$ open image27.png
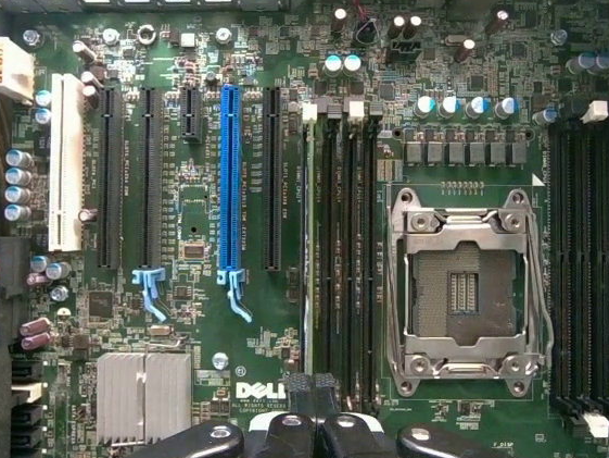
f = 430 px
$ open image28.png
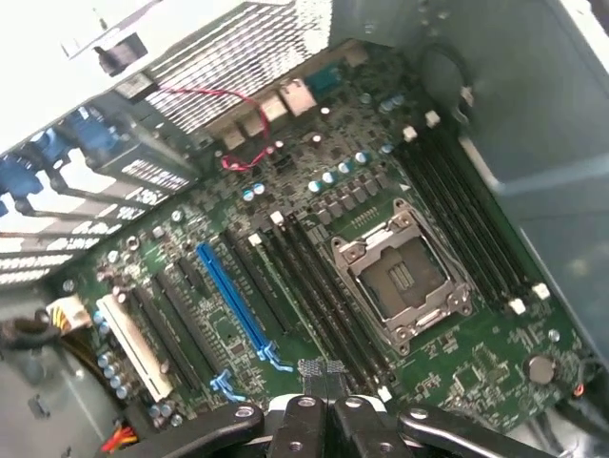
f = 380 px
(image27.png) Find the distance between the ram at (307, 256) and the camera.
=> approximately 199 mm
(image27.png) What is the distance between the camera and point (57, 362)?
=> approximately 214 mm
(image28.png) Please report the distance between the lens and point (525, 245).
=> approximately 282 mm
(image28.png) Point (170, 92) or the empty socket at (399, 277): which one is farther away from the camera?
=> the empty socket at (399, 277)
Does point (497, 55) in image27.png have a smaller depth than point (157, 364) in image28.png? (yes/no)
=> yes
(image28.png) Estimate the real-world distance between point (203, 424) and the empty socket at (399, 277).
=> approximately 218 mm
